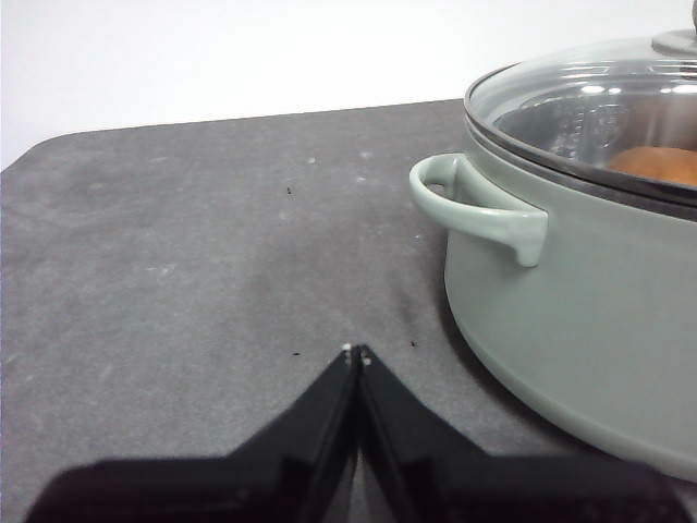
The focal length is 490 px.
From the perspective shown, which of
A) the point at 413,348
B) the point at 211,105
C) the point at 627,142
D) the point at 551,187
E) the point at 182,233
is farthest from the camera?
the point at 211,105

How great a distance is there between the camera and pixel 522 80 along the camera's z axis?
30.5 centimetres

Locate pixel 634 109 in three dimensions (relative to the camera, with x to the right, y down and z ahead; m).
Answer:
(0.182, -0.100, 0.326)

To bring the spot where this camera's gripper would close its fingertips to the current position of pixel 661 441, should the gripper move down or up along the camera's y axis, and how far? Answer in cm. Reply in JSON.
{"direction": "down", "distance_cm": 4.2}

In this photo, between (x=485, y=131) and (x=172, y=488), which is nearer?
(x=172, y=488)

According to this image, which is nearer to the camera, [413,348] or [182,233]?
[413,348]

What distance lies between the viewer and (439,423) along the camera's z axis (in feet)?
0.293

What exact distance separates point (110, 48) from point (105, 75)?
38 mm

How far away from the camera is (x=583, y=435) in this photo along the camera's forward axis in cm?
21.7

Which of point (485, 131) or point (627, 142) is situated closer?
point (485, 131)

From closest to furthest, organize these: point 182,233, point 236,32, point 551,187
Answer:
point 551,187 → point 182,233 → point 236,32

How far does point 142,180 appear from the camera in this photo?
21.84 inches

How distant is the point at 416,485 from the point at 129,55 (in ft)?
2.497

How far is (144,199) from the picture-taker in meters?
0.511

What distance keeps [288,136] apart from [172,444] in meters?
0.480

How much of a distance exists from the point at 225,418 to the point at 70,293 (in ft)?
0.623

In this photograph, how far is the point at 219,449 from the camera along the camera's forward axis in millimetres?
252

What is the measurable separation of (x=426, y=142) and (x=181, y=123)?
37.0cm

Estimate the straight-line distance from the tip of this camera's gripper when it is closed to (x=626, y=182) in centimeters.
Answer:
11.1

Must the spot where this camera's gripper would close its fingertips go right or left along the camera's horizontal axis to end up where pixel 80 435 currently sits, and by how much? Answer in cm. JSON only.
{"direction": "left", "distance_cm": 14.7}

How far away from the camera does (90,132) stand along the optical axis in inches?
28.34

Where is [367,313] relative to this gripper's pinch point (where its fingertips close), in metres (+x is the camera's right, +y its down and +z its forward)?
(0.007, 0.008, 0.206)

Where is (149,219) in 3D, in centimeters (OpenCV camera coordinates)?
(-19.7, -4.1, 47.2)

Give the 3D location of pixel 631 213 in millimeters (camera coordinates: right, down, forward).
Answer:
(92, -17, 168)

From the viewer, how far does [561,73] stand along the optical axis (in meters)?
0.316

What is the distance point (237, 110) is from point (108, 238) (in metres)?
0.362

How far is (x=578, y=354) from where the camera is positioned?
204 millimetres
